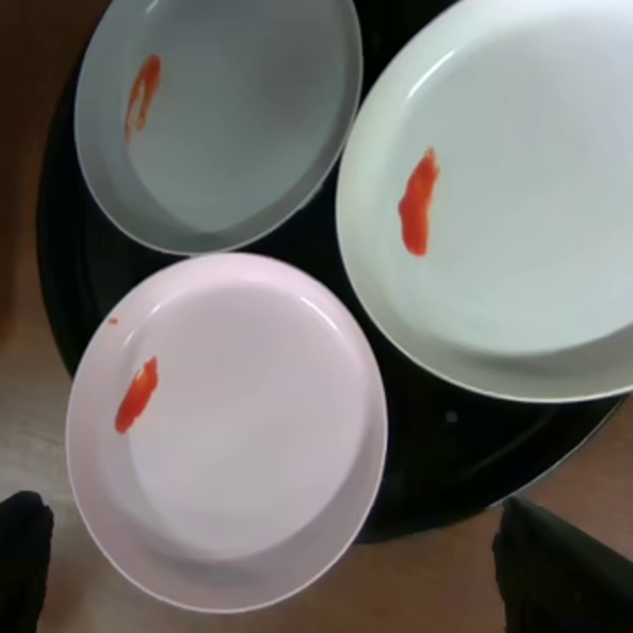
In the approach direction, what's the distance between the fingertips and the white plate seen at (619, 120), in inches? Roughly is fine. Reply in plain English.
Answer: In the gripper's forward direction, the gap from the tips to the white plate seen at (619, 120) measures 8 inches.
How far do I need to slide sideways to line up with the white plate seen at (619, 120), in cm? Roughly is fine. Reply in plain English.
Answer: In the left-right direction, the white plate seen at (619, 120) is displaced from the claw by 16 centimetres to the right.
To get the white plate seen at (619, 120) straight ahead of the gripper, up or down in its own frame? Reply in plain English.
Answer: In gripper coordinates, pointing straight at the white plate seen at (619, 120) requires the gripper to move up.
